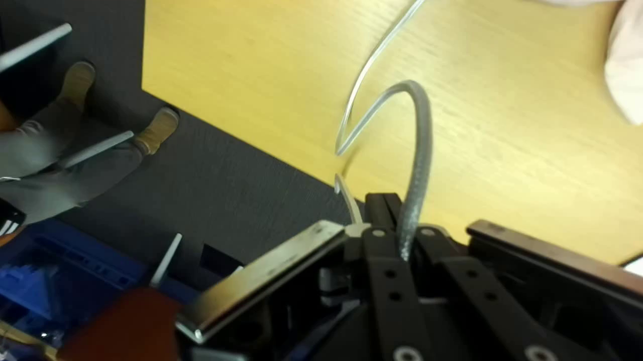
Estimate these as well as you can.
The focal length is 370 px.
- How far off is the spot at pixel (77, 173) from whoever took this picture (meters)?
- 1.240m.
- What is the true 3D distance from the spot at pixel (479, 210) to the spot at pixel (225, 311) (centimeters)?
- 40.6cm.
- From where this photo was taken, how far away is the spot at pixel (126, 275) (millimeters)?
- 2185mm.
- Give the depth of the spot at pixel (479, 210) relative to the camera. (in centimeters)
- 43.5cm.
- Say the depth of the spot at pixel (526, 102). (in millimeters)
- 348mm.
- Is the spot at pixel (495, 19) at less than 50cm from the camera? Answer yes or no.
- Yes.
